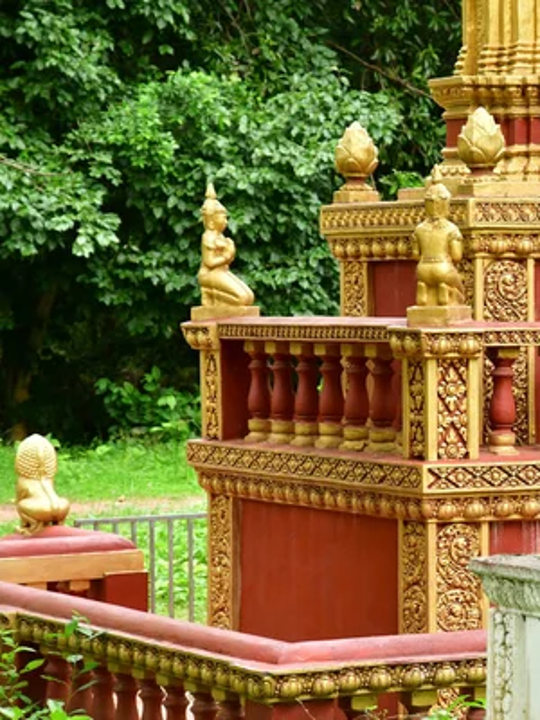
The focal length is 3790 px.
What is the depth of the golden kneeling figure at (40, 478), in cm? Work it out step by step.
Edges: (31, 434), (46, 528)
Physical size ≈ 34.9 cm
Apparent size = √((46 − 31)² + (528 − 434)²) = 95 px
Depth = focal length × physical size ÷ apparent size = 3790 × 34.9 ÷ 95 = 1392.3 cm
